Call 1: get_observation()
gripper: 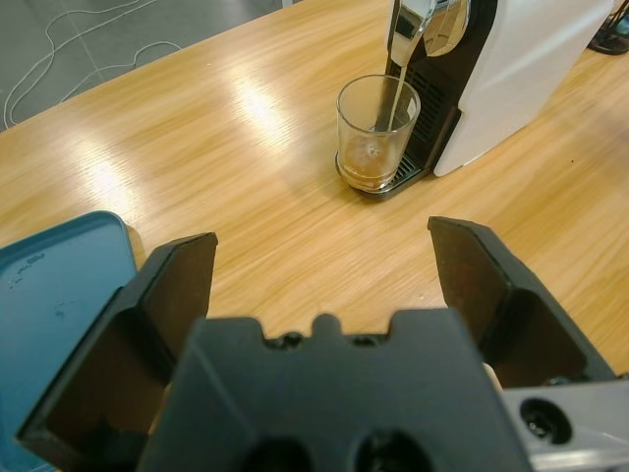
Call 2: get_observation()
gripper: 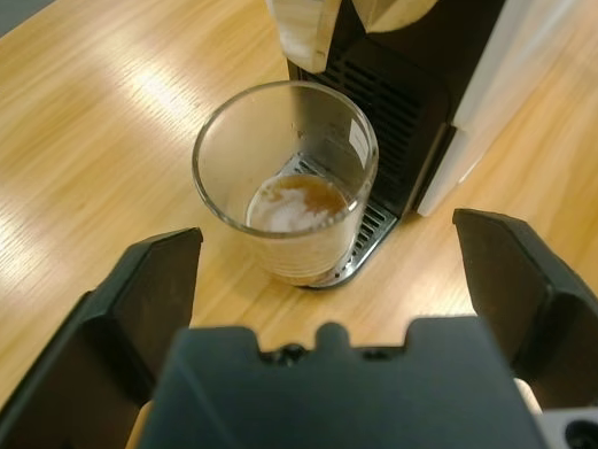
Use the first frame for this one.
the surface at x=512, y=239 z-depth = 12.6 inches.
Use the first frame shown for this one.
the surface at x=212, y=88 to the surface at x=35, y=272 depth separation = 4.4 inches.
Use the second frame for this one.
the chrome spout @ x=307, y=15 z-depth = 4.1 inches.
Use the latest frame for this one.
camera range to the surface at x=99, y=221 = 10.0 inches.
